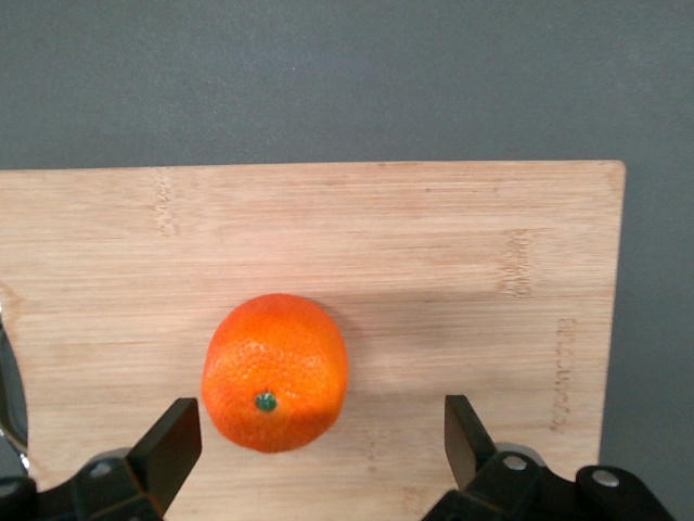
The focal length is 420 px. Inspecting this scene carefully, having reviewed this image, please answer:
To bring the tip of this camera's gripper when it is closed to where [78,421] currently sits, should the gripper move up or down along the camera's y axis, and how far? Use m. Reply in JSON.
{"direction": "down", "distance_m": 0.026}

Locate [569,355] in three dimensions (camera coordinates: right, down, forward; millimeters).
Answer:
(123, 50, 233)

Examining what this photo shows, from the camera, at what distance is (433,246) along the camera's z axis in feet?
0.728

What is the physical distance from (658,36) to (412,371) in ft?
0.720

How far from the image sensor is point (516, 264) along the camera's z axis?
0.736 ft

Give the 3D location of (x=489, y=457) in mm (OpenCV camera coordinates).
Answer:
(38, 52, 113)

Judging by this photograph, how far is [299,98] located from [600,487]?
0.663 ft

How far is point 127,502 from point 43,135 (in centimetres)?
20.7

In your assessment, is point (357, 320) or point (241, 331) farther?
point (357, 320)

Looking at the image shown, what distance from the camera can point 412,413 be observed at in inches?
9.29

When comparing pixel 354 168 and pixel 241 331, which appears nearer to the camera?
pixel 241 331

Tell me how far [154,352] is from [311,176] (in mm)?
128

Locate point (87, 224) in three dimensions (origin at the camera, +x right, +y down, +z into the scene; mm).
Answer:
(-136, -21, 216)

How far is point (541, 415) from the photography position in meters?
0.238

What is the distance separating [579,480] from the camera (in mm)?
97

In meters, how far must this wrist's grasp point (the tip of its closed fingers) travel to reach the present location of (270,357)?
0.035

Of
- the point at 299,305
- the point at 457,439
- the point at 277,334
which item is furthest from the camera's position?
the point at 299,305

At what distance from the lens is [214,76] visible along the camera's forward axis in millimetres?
214

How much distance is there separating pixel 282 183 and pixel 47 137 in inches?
4.93

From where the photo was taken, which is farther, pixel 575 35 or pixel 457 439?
pixel 575 35

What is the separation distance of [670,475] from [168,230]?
332 millimetres

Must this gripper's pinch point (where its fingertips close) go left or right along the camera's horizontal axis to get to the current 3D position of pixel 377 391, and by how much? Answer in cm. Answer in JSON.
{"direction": "right", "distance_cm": 2.6}

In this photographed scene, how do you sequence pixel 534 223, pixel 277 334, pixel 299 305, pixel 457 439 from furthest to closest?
pixel 534 223 → pixel 299 305 → pixel 277 334 → pixel 457 439

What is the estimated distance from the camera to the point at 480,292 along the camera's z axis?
22.6 centimetres

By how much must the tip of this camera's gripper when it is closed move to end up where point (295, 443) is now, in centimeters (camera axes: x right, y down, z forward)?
(-1.3, 1.4, 1.5)

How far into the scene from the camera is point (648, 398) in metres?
0.251

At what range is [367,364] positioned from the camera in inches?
9.09
